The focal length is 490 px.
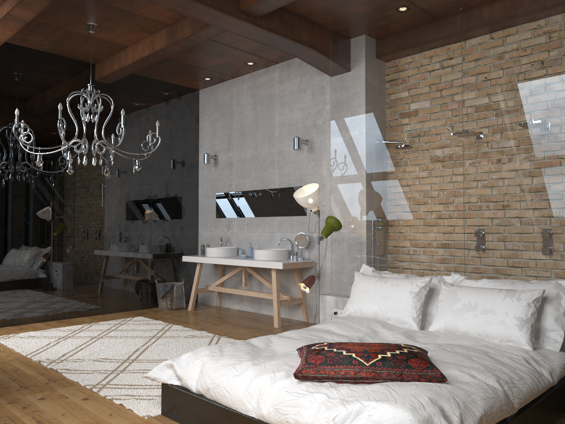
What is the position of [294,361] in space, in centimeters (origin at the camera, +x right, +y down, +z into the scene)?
(7, 83, 272)

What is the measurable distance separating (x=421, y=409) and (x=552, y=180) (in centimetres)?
234

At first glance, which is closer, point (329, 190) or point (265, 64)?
point (329, 190)

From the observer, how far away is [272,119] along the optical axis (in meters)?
6.60

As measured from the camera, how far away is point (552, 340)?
3182mm

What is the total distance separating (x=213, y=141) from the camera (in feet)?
24.6

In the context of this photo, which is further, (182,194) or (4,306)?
(182,194)

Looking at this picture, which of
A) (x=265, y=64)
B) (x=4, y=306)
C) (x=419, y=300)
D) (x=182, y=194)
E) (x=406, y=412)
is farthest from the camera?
(x=182, y=194)

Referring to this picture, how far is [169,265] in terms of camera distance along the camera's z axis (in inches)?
288

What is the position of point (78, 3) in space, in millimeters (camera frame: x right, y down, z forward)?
(-2006, -2050, 4803)

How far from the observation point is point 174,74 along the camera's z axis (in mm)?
7028

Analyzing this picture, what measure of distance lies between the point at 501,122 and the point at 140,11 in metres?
3.62

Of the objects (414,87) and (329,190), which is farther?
(329,190)

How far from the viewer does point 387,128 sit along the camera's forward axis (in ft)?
15.1

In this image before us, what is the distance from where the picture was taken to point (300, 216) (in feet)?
20.3

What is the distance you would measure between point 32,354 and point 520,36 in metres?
4.93

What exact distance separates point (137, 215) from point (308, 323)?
9.54 ft

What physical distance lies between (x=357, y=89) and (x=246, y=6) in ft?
4.32

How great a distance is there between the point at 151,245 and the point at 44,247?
1.49 meters

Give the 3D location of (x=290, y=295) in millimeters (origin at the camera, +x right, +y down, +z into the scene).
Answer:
(103, 1073, 6283)

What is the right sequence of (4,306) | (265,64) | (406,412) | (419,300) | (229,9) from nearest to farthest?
(406,412), (419,300), (229,9), (4,306), (265,64)

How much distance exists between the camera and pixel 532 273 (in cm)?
367

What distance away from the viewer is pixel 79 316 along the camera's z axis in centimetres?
634
